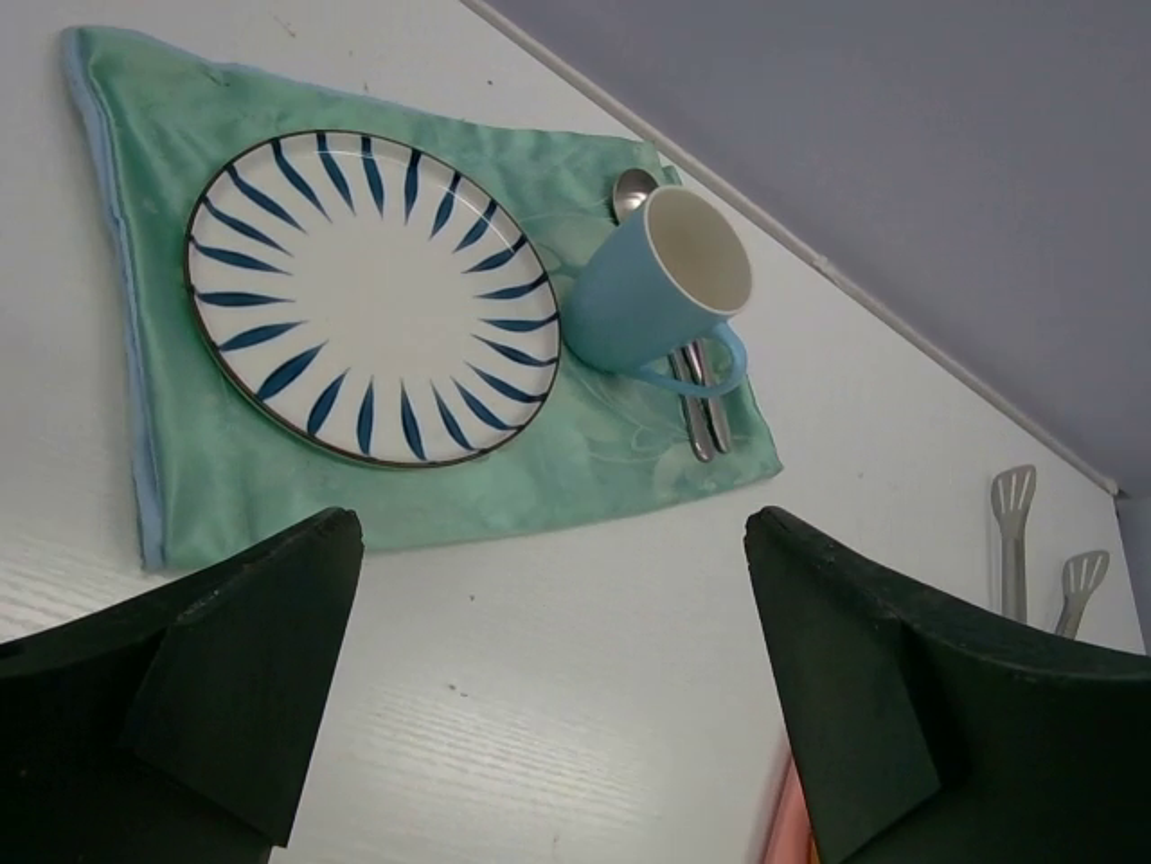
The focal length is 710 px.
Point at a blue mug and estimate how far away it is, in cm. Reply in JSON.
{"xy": [666, 283], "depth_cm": 36.8}
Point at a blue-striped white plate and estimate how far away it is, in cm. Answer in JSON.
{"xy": [373, 297], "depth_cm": 37.2}
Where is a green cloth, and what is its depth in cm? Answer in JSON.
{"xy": [225, 477], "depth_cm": 29.4}
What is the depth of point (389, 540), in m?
0.333
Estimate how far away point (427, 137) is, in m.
0.439
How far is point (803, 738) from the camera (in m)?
0.118
